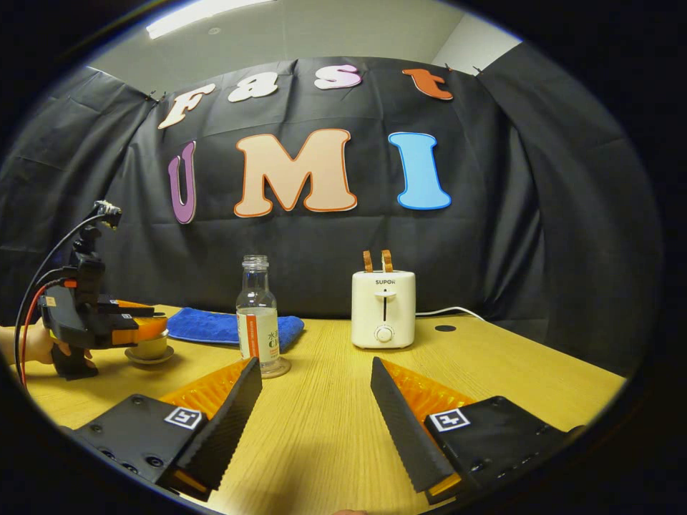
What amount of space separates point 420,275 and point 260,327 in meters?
0.49

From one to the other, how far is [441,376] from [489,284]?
476 millimetres

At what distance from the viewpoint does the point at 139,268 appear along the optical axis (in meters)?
0.71

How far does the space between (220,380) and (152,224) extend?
3.213 feet

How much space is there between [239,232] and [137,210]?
2.086 feet

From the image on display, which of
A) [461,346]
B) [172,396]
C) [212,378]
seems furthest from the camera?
[461,346]

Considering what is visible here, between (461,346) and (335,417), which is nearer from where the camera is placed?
(335,417)

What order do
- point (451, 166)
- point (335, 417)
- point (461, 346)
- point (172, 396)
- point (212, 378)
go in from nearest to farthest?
point (172, 396)
point (212, 378)
point (335, 417)
point (461, 346)
point (451, 166)

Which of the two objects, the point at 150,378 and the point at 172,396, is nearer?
the point at 172,396

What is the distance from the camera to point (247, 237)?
0.67 m

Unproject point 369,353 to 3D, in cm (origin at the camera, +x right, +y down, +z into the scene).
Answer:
(5.5, 21.4, 40.9)

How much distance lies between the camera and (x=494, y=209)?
0.61 meters

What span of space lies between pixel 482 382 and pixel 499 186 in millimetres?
678

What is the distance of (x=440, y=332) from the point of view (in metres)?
0.51

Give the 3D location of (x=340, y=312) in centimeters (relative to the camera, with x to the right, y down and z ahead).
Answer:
(-0.8, 19.5, 68.7)

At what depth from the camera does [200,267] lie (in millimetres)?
689

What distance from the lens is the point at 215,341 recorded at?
0.39 metres

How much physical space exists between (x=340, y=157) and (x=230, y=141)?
0.43m

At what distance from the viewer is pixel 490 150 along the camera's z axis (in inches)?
23.79

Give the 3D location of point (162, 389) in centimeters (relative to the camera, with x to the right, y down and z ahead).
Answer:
(-24.5, 20.7, 18.5)

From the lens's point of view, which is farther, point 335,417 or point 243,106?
point 243,106

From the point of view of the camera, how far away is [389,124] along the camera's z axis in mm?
648

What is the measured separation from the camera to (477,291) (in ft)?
2.07
